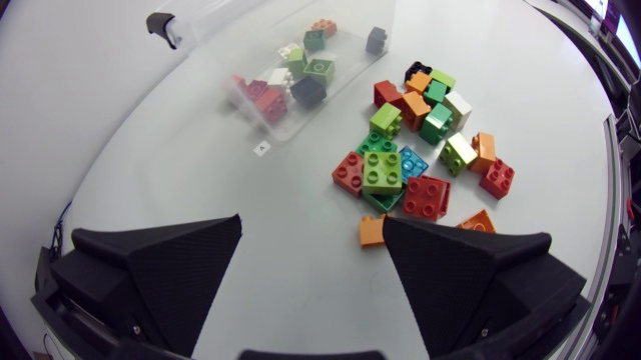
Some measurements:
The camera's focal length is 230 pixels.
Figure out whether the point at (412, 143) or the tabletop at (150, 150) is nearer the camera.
point at (412, 143)

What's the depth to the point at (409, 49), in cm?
30.0

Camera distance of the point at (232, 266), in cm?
20.6

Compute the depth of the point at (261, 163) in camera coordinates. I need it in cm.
25.6

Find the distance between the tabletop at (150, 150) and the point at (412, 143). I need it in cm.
39.3

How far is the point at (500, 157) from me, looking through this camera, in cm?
19.6

